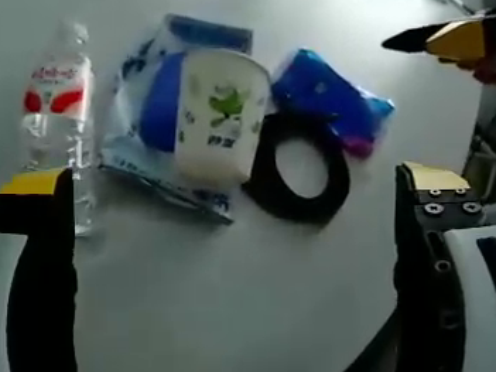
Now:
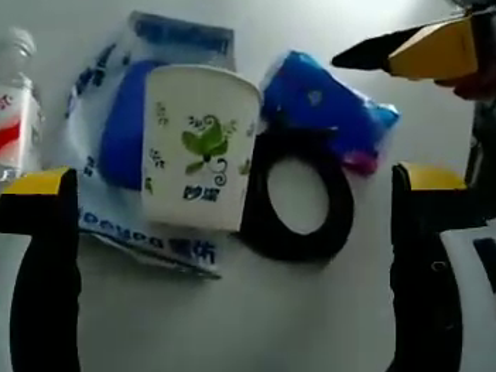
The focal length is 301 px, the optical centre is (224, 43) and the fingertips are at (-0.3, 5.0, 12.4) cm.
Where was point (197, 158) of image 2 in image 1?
[219, 115]
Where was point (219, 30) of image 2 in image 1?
[241, 30]
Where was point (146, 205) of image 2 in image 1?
[178, 154]
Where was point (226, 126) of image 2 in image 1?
[242, 94]
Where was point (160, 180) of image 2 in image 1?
[190, 132]
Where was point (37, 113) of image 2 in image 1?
[95, 86]
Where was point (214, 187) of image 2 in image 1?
[231, 138]
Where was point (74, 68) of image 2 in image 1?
[118, 57]
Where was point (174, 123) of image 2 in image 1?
[203, 91]
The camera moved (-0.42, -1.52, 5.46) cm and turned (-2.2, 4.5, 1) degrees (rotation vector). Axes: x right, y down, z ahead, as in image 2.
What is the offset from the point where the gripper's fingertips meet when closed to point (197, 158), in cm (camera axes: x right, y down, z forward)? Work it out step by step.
In image 1: (219, 115)
Lens distortion: too large to triangulate
Estimated depth ≈ 13.4 cm
Right of the camera ≈ -1.3 cm
Down from the camera ≈ 5.4 cm
From the fingertips = (right, down, depth) - fingertips = (-1.3, 5.4, 13.4) - (-0.3, 5.0, 12.4) = (-1.0, 0.4, 1.0) cm
Is that point where the fingertips would close? maybe
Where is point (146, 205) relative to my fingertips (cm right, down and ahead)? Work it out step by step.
In image 1: (178, 154)
Lens distortion: too large to triangulate
Estimated depth ≈ 13.0 cm
Right of the camera ≈ -3.9 cm
Down from the camera ≈ 8.0 cm
From the fingertips = (right, down, depth) - fingertips = (-3.9, 8.0, 13.0) - (-0.3, 5.0, 12.4) = (-3.6, 3.0, 0.6) cm
Is that point where the fingertips would close? no
